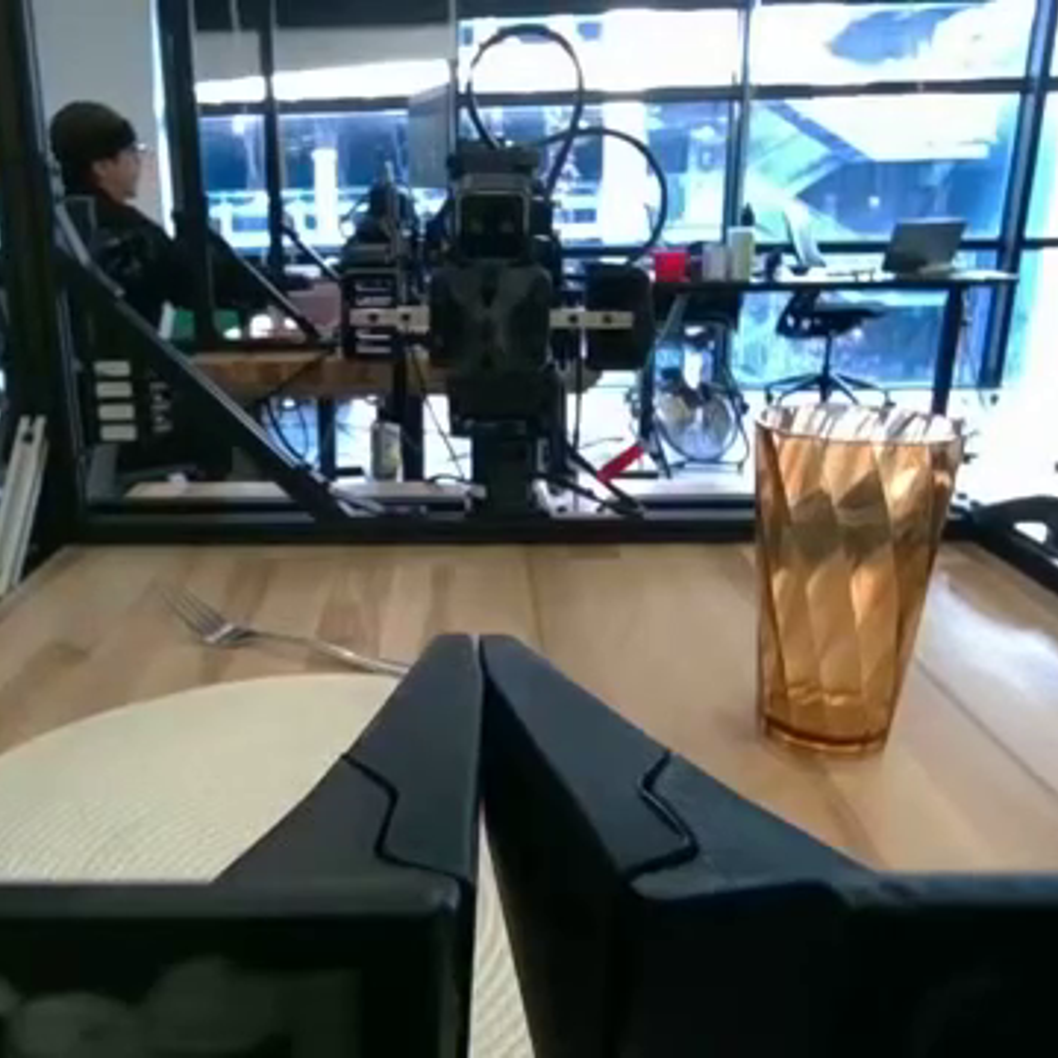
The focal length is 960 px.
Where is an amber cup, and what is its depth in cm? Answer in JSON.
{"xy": [856, 465], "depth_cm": 41.3}
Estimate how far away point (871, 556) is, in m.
0.42
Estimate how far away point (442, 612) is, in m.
0.63
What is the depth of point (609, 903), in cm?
6.8
